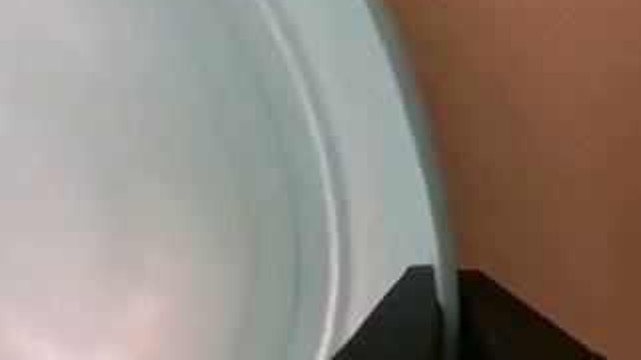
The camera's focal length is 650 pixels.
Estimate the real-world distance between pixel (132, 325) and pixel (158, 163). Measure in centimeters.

4.0cm.

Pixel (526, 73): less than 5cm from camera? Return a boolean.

False

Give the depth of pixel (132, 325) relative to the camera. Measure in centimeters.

15.1cm.

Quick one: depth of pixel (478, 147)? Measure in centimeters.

11.6cm.

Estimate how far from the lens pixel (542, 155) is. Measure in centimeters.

11.1cm.

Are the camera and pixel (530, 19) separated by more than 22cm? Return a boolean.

False

